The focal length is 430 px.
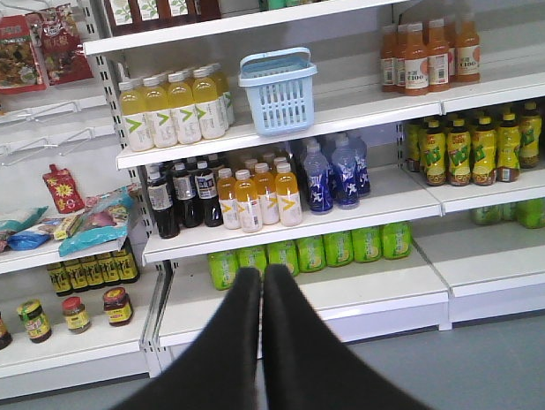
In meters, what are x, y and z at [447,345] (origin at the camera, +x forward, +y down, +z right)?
(1.374, 0.427, 0.535)

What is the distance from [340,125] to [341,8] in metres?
0.276

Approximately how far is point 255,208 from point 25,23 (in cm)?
89.1

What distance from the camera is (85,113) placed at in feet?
4.751

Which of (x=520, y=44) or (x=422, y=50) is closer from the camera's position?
(x=422, y=50)

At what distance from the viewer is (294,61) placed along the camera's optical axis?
1.086 metres

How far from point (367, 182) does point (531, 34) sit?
739mm

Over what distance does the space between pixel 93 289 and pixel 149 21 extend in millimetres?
1000

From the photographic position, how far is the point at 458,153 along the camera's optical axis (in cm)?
128.2

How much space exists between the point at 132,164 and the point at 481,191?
0.971 metres

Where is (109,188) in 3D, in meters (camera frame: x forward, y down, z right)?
(1.547, -0.058, -0.582)

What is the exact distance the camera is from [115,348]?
1334 millimetres

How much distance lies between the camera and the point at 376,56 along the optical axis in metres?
1.427

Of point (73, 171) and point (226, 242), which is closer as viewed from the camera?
point (226, 242)

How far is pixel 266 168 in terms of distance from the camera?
1.239 metres

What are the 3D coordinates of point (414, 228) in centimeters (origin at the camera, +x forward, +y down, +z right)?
(159.4, 8.4, 51.0)

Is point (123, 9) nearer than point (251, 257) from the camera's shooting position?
Yes

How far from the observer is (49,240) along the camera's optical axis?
129.9cm

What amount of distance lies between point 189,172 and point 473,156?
0.828m

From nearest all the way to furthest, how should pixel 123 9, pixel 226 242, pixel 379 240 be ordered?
1. pixel 123 9
2. pixel 226 242
3. pixel 379 240

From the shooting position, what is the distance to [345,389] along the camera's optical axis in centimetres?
6.9

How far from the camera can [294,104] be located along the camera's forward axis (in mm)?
1043

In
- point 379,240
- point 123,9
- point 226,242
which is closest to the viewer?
point 123,9
